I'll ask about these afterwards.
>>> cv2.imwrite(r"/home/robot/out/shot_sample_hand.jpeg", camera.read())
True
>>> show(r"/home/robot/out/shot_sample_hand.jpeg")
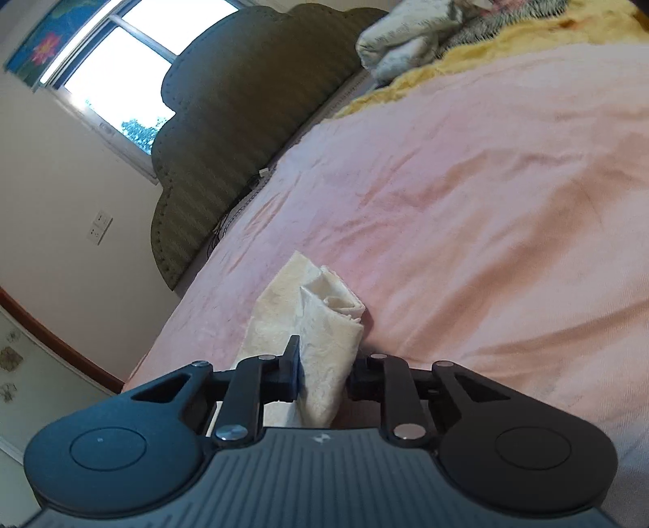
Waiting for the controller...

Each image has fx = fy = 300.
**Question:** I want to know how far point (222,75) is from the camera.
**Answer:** Somewhere near 1.21 m.

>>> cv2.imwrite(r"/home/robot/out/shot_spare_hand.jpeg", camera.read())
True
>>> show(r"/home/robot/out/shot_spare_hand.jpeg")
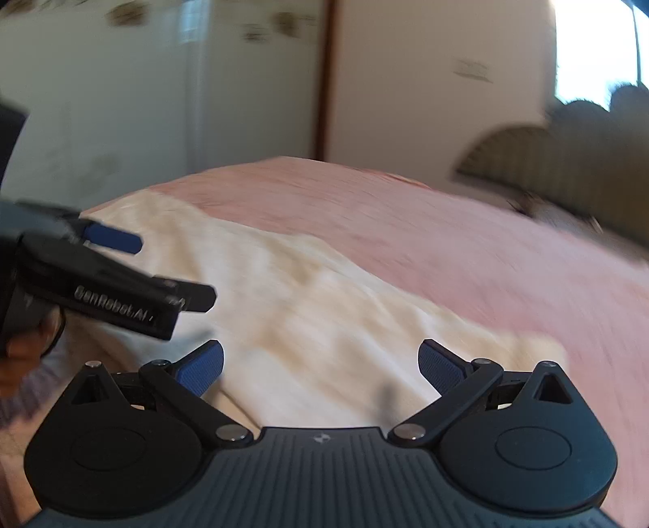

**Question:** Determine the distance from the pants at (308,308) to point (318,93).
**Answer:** Best guess: 1.53 m.

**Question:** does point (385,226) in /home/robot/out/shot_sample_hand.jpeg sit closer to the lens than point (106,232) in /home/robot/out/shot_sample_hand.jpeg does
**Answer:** yes

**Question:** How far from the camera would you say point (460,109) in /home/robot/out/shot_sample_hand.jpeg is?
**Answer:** 0.23 m or so.

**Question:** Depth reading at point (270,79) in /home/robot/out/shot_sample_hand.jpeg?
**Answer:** That's 1.29 m.

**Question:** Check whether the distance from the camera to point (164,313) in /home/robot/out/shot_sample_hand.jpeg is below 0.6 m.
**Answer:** no

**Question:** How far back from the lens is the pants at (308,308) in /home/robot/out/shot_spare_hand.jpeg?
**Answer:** Roughly 0.27 m.

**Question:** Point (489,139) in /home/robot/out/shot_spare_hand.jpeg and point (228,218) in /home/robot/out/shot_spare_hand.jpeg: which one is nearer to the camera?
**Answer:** Point (228,218) in /home/robot/out/shot_spare_hand.jpeg is closer.

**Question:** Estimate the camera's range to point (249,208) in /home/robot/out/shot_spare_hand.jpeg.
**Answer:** It's 0.47 m away.

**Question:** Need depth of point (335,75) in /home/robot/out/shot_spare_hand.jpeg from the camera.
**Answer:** It's 1.40 m away.

